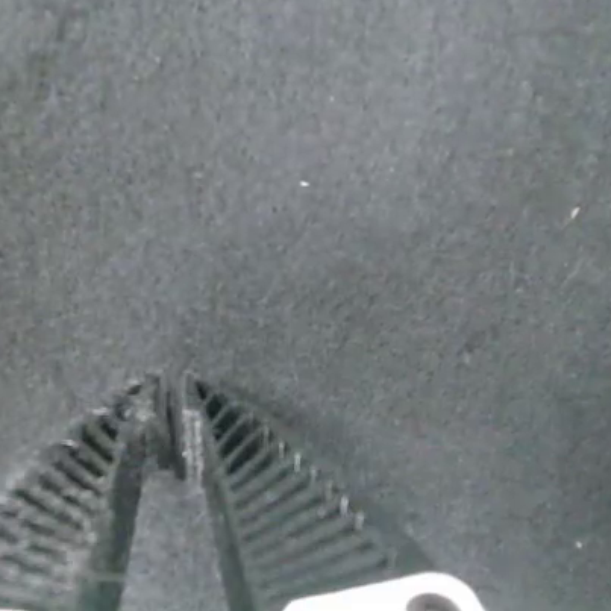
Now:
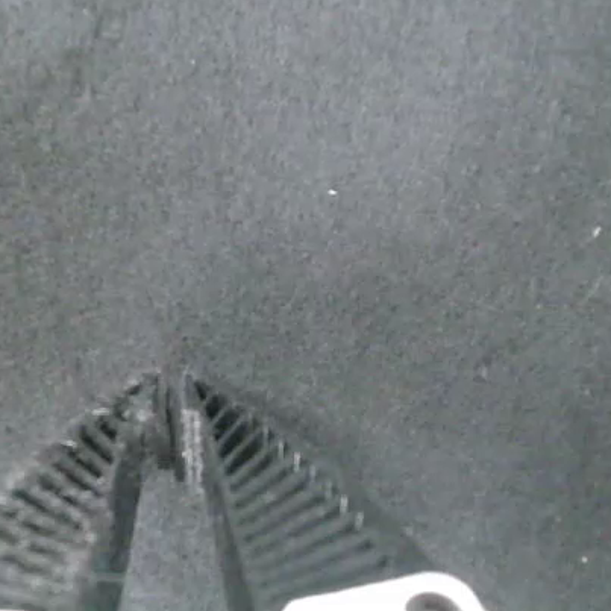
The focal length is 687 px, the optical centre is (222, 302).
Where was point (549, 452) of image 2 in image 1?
[537, 437]
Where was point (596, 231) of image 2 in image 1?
[574, 212]
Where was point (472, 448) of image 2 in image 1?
[458, 436]
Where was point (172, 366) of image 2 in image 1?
[152, 364]
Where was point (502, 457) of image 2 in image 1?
[489, 444]
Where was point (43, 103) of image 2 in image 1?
[10, 107]
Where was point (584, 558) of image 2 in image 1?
[578, 544]
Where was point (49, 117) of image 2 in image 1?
[17, 121]
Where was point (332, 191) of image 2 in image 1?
[304, 183]
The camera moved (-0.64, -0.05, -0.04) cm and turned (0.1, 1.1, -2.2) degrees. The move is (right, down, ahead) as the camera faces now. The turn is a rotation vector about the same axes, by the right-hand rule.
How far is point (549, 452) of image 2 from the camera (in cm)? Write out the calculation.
Same point in image 1: (537, 437)
Lens distortion: small
Corrected for the turn = (537, 437) rotated by (-0.1, -1.1, 2.2) degrees = (516, 449)
Shift in x = 516 - 549 = -33 px
Pixels from centre = 516 - 222 = 294 px
Depth = (focal length · move right - pixels from centre · move ahead) / shift = (687 · (-0.64) - 294 · (-0.04)) / (-33) = (-439.68 - (-11.76)) / (-33) = -427.92 / (-33) = 13.0 cm
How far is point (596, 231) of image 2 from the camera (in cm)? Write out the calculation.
Same point in image 1: (574, 212)
Lens distortion: small
Corrected for the turn = (574, 212) rotated by (-0.1, -1.1, 2.2) degrees = (561, 227)
Shift in x = 561 - 596 = -35 px
Pixels from centre = 561 - 222 = 339 px
Depth = (focal length · move right - pixels from centre · move ahead) / shift = (687 · (-0.64) - 339 · (-0.04)) / (-35) = (-439.68 - (-13.56)) / (-35) = -426.12 / (-35) = 12.2 cm
